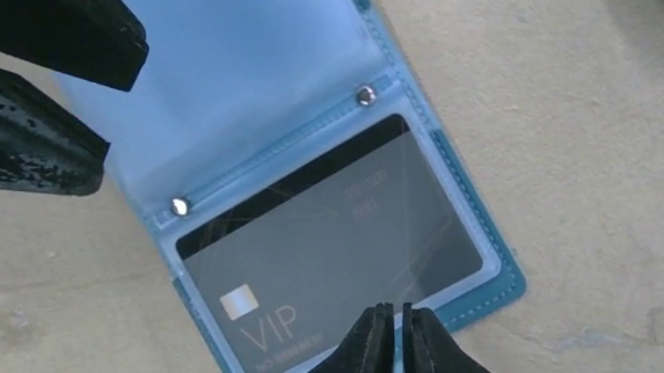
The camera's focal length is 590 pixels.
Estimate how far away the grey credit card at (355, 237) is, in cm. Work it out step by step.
Real span: about 8.5 cm
Edge pixels: (216, 316), (442, 188)
Apparent span = sqrt((442 - 216)^2 + (316 - 188)^2) = 260 px
Depth = focal length * real span / apparent span = 590 * 8.5 / 260 = 19.3 cm
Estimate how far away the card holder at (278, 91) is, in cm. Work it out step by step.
Real span: about 10.0 cm
Edge pixels: (140, 217), (407, 66)
Apparent span = sqrt((407 - 140)^2 + (217 - 66)^2) = 307 px
Depth = focal length * real span / apparent span = 590 * 10.0 / 307 = 19.2 cm
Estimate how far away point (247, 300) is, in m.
0.19
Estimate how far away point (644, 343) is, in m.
0.18
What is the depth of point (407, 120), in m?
0.18
